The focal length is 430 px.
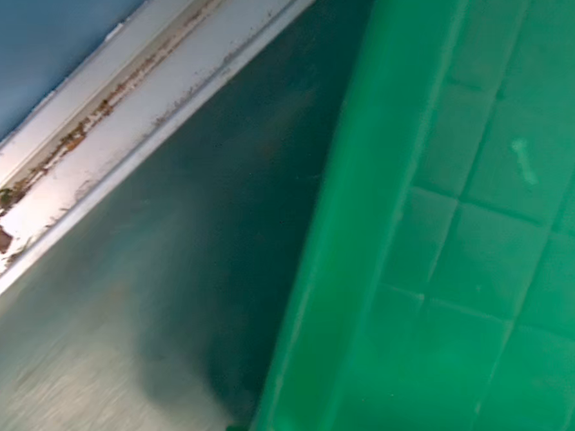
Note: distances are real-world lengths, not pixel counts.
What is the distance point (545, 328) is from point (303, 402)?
0.322 ft

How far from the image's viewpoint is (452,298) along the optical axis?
13.7 cm

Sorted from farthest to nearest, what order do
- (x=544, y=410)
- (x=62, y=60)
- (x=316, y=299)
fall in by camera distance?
(x=544, y=410)
(x=62, y=60)
(x=316, y=299)

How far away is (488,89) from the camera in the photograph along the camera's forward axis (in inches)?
5.30

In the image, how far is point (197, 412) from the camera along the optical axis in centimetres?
12.9

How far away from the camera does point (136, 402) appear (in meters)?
0.128

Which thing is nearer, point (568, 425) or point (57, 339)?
point (57, 339)

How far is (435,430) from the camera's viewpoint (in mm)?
138

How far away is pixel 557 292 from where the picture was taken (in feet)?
0.466

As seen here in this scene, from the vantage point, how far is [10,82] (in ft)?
0.393

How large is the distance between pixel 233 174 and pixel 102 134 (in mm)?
41

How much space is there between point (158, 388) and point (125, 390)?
0.011 meters

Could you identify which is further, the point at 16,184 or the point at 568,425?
the point at 568,425

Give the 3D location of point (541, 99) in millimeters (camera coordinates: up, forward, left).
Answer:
(30, 137, -70)

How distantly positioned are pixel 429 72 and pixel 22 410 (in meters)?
0.142

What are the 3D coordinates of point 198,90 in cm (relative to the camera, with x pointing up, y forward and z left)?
(3.4, 12.9, 2.7)

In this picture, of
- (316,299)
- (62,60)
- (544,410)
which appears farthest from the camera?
(544,410)

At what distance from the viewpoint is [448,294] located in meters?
0.137

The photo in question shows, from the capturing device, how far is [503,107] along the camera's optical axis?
0.136 metres

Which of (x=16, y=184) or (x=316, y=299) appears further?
(x=16, y=184)

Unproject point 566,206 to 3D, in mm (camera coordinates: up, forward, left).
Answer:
(1, 141, -80)

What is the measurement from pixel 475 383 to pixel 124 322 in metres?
0.111

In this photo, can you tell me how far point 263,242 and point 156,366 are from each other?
0.162 feet
